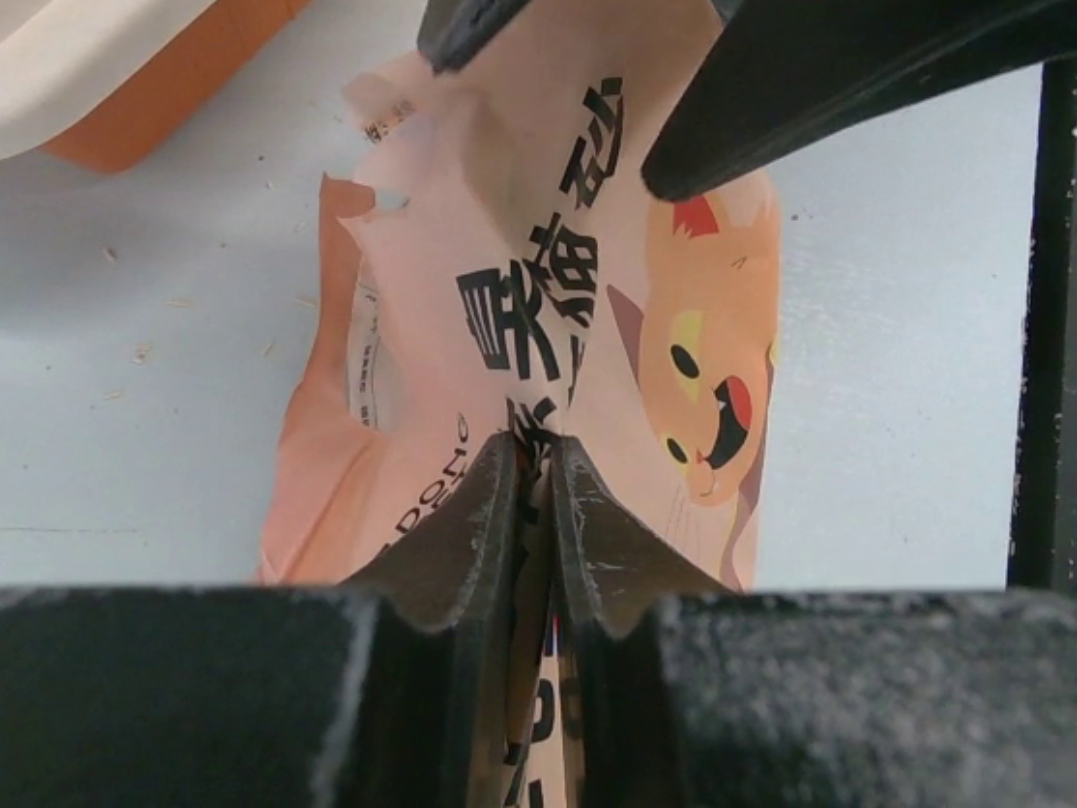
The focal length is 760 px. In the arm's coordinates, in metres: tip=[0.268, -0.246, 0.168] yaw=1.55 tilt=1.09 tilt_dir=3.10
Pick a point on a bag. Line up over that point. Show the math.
Bag: pixel (511, 287)
Going straight down, the gripper lands at: (532, 439)
Offset right in the image ≈ -0.005 m
Offset up in the image ≈ 0.027 m
Image right, in the arm's axes = (cos(yaw), sin(yaw)) = (cos(1.55), sin(1.55)) = (0.021, 1.000)
Image up, in the arm's axes = (-sin(yaw), cos(yaw)) = (-1.000, 0.021)
Move = offset right × image right + offset up × image up = -0.005 × (0.021, 1.000) + 0.027 × (-1.000, 0.021) = (-0.027, -0.004) m
New position = tip + move = (0.268, -0.246) + (-0.027, -0.004) = (0.241, -0.250) m
Distance to move = √((-0.027)² + (-0.004)²) = 0.027 m
Lined up before moving (within 0.02 m)? 0.027 ≥ 0.02, so no
